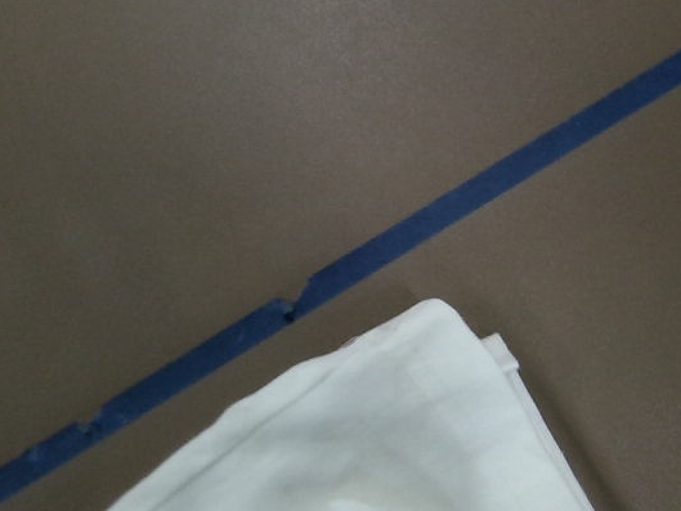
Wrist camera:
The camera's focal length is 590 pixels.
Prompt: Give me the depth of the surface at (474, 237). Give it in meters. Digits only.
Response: 0.193

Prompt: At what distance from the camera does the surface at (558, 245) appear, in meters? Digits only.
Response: 0.192

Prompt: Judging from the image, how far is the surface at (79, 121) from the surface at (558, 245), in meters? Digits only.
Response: 0.165

